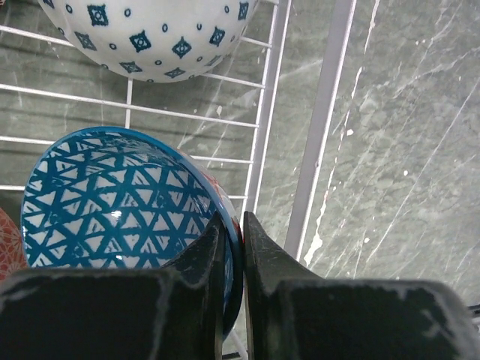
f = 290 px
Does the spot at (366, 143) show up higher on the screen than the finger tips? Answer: yes
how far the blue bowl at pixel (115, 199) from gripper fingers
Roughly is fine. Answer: ~0.08 meters
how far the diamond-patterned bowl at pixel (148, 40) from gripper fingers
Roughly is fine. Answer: ~0.09 meters
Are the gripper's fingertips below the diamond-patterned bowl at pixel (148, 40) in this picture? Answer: yes
